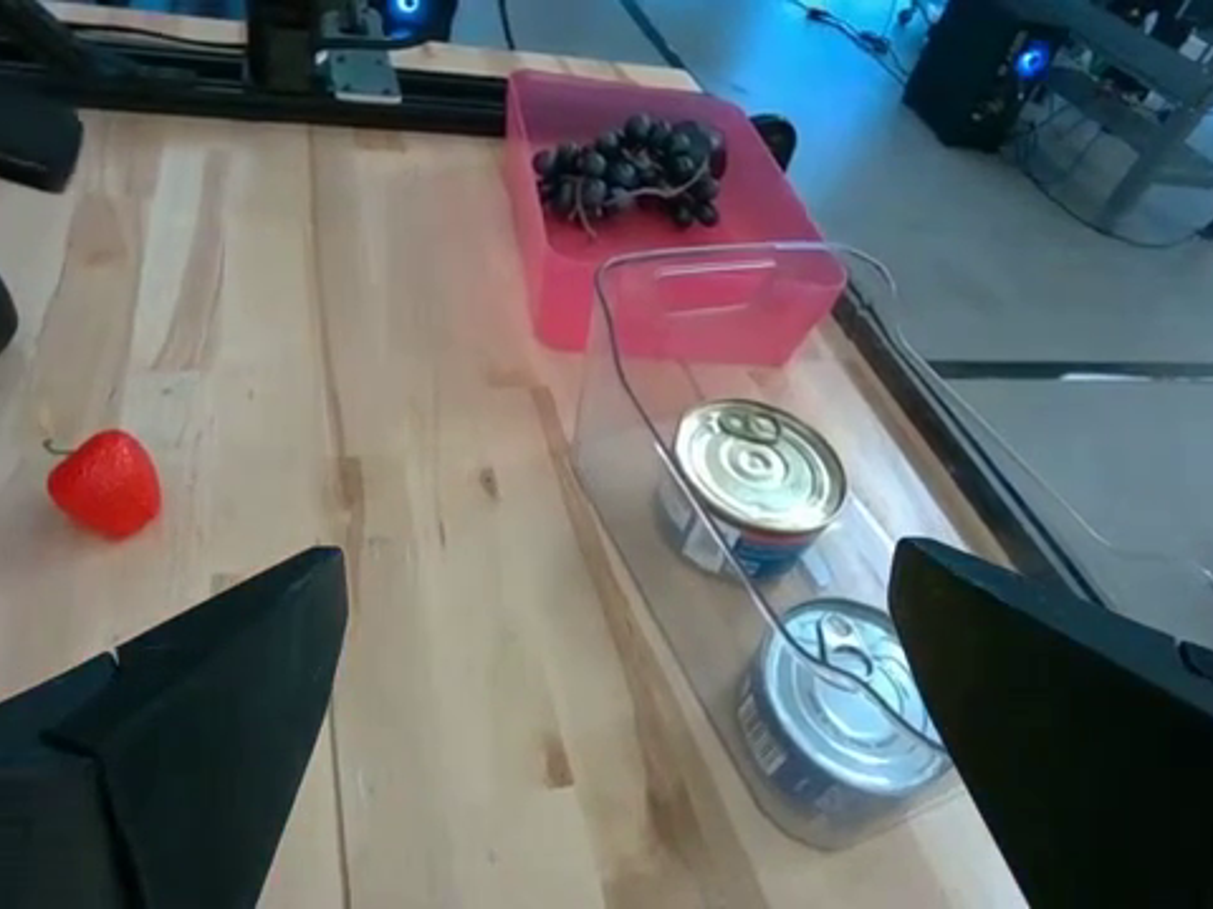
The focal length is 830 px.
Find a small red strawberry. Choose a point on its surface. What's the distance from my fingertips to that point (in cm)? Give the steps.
Where the fingertips would meet: pixel (638, 586), depth ≈ 10.9 cm
Small red strawberry: pixel (104, 478), depth ≈ 33.2 cm
Ahead = object depth - fingertip depth = 33.2 - 10.9 = 22.3 cm
Right of the fingertips ≈ -19.5 cm
Down from the fingertips ≈ -0.6 cm
Distance = √(ahead² + right² + down²) = √(22.3² + (-19.5)² + (-0.6)²) = 29.6 cm
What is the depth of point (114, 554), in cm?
34.0
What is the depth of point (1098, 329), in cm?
243.6
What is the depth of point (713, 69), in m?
3.33
